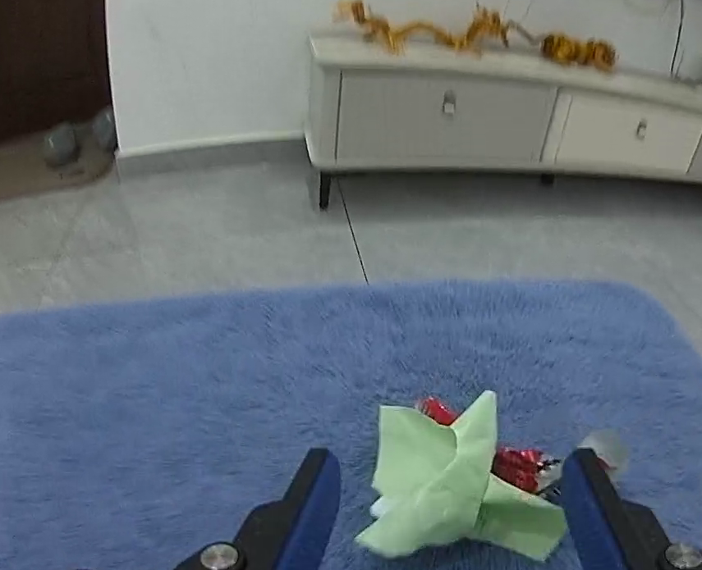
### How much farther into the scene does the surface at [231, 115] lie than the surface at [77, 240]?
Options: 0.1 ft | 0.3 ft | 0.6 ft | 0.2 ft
0.6 ft

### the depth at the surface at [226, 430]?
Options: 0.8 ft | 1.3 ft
0.8 ft

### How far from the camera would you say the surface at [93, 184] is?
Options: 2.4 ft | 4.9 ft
4.9 ft

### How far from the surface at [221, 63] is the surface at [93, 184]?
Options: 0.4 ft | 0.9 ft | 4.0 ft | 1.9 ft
1.9 ft

